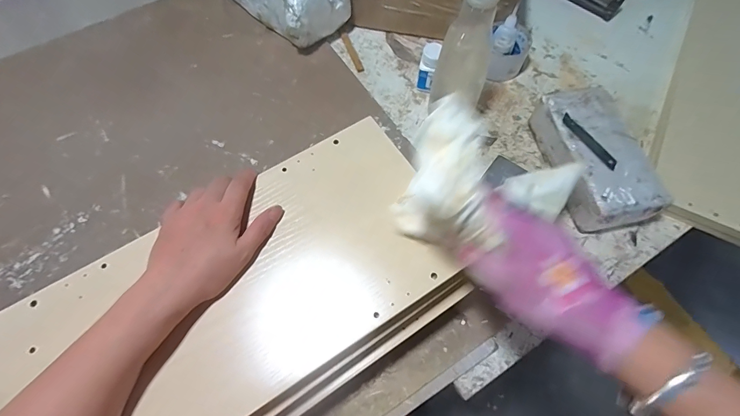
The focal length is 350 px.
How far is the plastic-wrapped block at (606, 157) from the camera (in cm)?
51.2
